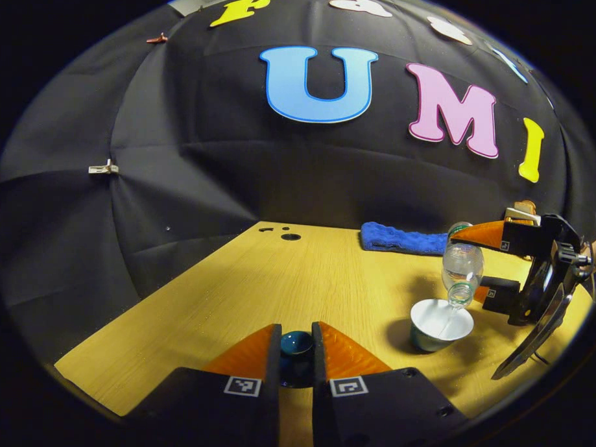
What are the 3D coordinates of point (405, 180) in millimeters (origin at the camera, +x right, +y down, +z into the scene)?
(306, -142, 528)

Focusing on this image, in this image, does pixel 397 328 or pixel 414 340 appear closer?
pixel 414 340

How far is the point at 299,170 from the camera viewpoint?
580 millimetres

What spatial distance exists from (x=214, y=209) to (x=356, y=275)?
51.3 cm

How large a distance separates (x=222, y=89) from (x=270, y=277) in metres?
0.613

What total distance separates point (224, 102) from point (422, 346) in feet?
2.456

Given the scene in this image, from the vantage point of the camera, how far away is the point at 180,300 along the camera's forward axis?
24.4cm

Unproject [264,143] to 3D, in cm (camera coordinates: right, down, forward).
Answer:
(-9.5, -26.4, 55.1)

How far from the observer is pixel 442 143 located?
44.6 centimetres

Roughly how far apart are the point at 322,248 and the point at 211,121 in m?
0.538

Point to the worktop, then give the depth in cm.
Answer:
(266, 286), 31.2 cm

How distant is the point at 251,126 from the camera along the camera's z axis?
528 mm

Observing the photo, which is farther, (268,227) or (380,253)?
(268,227)

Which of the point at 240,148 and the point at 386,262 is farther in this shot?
the point at 240,148

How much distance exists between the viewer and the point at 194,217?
0.640 metres

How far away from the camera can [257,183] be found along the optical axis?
62.4 cm

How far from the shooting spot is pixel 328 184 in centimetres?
58.6

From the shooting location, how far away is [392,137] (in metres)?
0.481
